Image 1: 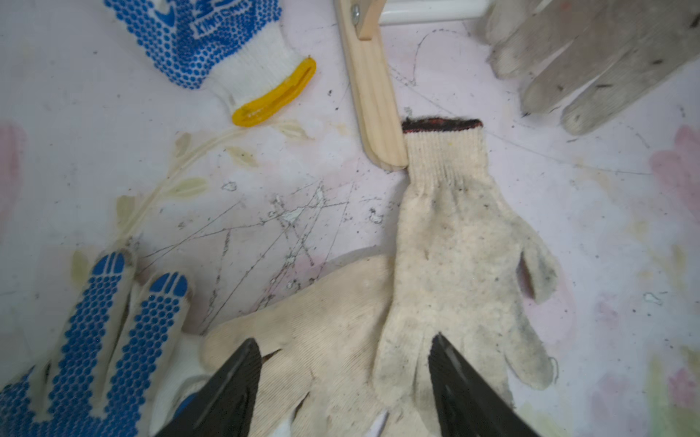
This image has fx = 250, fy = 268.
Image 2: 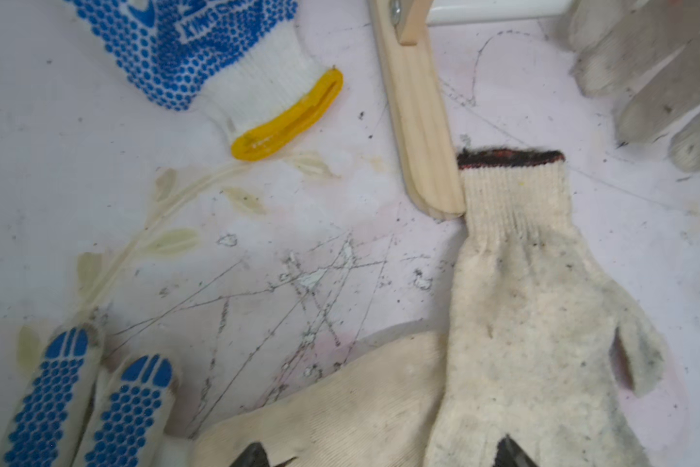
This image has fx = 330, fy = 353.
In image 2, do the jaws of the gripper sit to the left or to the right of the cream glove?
left

